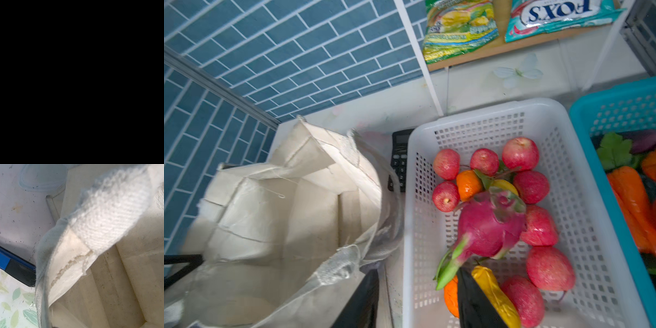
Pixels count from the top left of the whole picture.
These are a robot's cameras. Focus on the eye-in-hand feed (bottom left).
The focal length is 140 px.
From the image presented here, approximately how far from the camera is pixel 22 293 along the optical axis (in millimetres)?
271

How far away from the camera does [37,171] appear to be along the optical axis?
0.951 ft

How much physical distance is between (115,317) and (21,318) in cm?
19.4

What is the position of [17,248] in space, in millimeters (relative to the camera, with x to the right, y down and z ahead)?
(-138, 5, 267)

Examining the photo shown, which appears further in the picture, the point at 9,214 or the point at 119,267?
the point at 119,267

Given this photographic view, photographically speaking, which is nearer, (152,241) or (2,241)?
(2,241)

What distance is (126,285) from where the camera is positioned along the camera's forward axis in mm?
300

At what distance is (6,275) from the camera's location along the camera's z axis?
0.864ft

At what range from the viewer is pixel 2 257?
0.229 meters

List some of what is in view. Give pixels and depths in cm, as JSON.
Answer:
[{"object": "blue stapler", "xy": [2, 259], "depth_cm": 22.8}]

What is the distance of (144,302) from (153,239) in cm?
11.3

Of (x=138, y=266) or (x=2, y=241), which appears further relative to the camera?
(x=138, y=266)

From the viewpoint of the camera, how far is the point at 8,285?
0.864ft

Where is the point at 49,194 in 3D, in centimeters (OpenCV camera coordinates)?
(-7.2, -10.3, 29.1)

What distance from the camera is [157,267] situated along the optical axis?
29.1 centimetres

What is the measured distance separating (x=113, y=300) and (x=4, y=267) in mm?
221

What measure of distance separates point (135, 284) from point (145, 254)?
5.8cm

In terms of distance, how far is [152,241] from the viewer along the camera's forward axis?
0.984 feet
